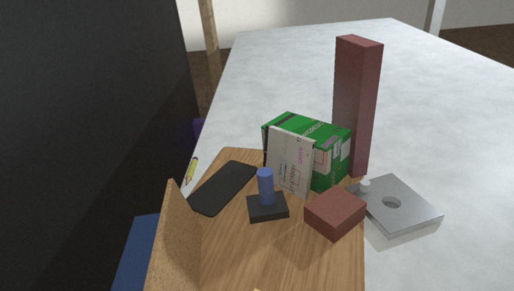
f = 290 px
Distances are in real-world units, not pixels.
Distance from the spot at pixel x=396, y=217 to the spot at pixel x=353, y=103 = 0.182 metres
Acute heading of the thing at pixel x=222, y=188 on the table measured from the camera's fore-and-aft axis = 35 deg
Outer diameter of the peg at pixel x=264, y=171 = 0.025 metres
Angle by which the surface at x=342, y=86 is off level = 90 deg
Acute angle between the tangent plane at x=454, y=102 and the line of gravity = 90 deg
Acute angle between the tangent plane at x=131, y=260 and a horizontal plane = 0 deg
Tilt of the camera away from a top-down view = 59 deg
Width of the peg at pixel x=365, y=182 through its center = 0.016 metres
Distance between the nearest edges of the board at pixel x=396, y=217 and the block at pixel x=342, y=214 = 0.004 metres
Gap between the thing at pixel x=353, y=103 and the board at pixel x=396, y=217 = 0.024 metres
